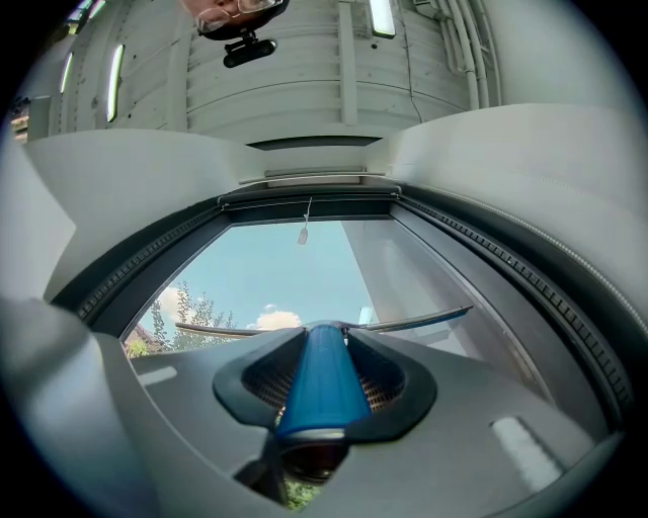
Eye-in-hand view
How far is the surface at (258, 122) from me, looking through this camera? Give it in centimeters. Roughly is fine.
approx. 110 cm
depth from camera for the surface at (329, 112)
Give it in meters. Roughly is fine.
approx. 1.10 m
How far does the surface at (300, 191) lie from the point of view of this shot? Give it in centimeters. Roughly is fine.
approx. 50 cm
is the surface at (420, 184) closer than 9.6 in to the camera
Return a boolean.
false
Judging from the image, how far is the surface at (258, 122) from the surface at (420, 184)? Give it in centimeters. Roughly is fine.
approx. 153 cm
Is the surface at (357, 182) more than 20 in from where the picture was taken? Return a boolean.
true
